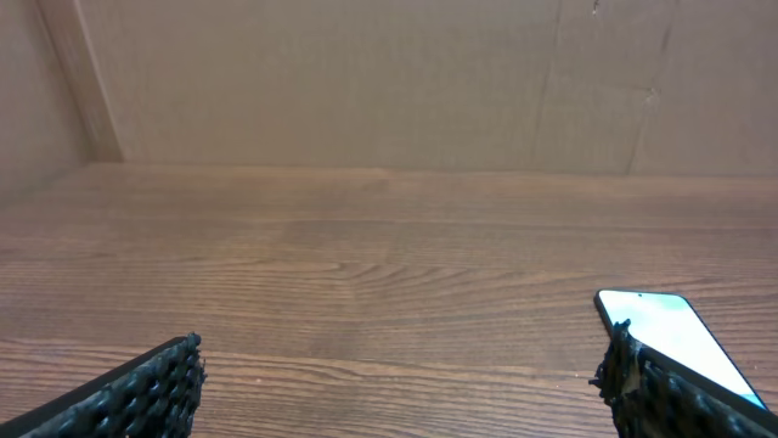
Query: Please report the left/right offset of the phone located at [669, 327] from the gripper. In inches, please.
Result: 8.8 to the right
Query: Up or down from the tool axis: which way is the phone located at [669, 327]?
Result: down
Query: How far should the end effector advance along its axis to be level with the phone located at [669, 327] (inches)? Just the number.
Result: 6.8
